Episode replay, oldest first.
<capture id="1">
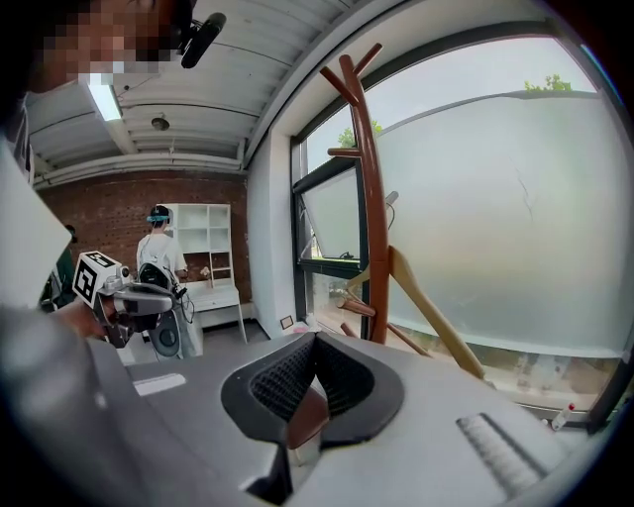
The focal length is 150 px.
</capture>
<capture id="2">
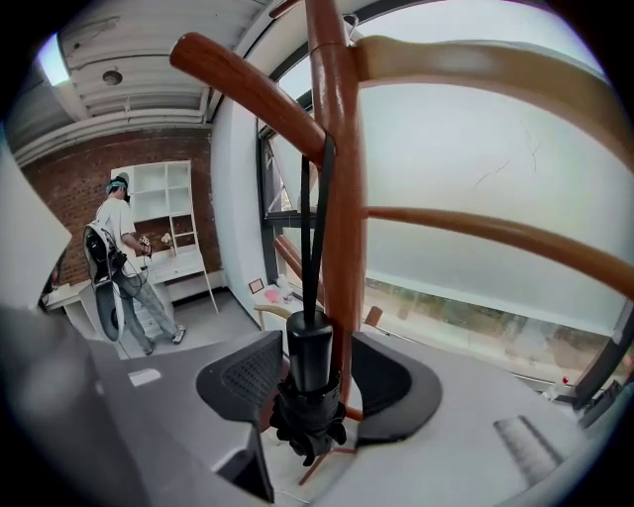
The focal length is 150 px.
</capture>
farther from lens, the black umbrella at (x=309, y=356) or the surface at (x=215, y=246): The surface at (x=215, y=246)
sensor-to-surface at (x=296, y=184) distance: 1.2m
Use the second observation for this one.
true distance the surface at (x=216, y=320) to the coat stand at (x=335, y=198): 2.0m
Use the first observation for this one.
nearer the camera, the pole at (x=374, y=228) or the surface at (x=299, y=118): The pole at (x=374, y=228)
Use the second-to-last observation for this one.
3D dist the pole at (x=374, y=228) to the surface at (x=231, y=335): 2.5m
